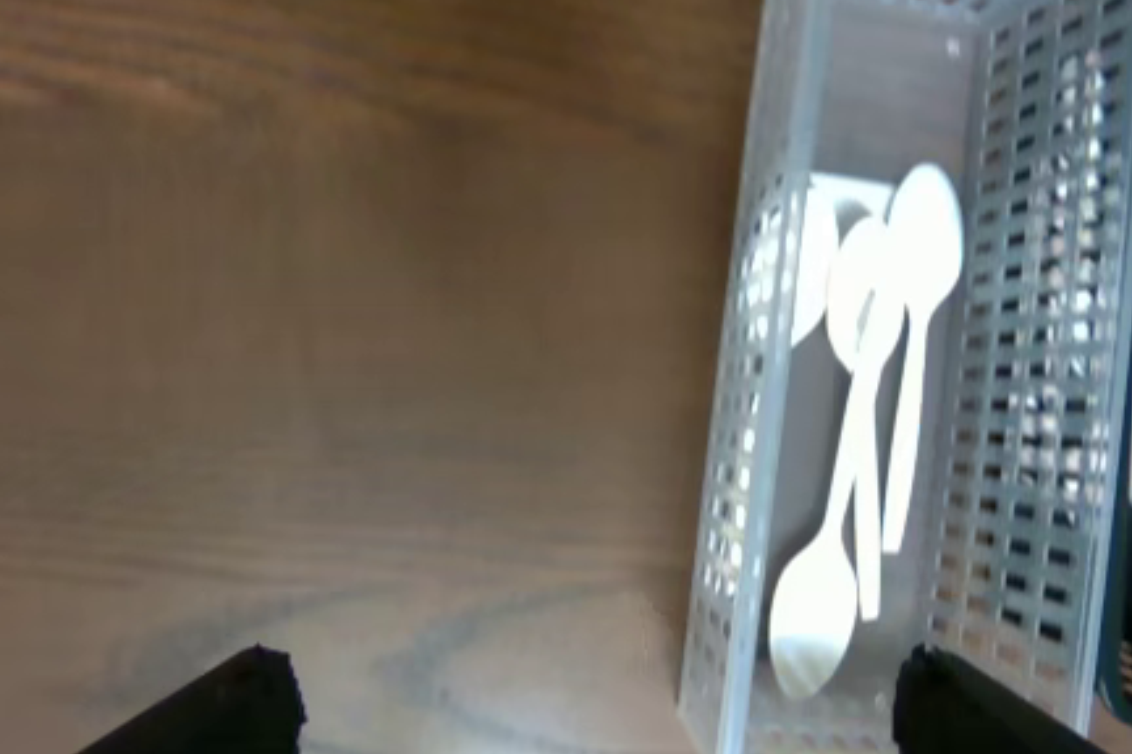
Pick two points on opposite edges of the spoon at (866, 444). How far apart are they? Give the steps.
Physical size ≈ 17.3 cm
Edges: (866, 218), (866, 619)
Size in pixels = 619 − 218 = 401 px
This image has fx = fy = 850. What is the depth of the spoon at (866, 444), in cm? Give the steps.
Depth = focal length × physical size / size in pixels = 850 × 17.3 / 401 = 36.7 cm
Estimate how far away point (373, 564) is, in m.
0.332
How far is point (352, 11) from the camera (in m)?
0.333
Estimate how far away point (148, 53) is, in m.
0.319
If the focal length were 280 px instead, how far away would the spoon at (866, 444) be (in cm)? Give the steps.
Depth = focal length × physical size / size in pixels = 280 × 17.3 / 401 = 12.1 cm
